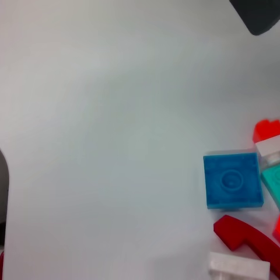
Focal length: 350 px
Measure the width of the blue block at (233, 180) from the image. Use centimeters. Around 3.2 cm, I'd say.
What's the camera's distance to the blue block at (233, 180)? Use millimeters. It's about 212 mm away.
